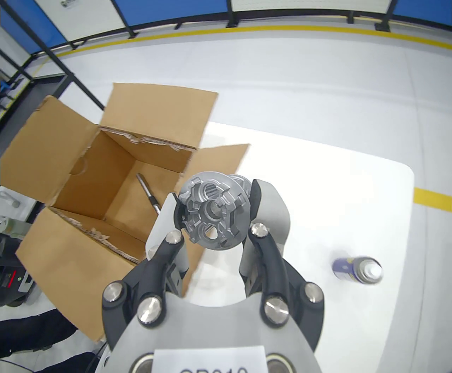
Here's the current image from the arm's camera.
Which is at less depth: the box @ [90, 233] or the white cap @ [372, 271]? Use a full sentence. Of the box @ [90, 233] and the white cap @ [372, 271], the one in front from the camera's view is the white cap.
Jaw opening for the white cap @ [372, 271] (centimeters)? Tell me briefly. For the white cap @ [372, 271], the width is 2.6 centimeters.
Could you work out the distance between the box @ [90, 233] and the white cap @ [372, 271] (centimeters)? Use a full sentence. The vector from the box @ [90, 233] to the white cap @ [372, 271] has a length of 49.1 centimeters.
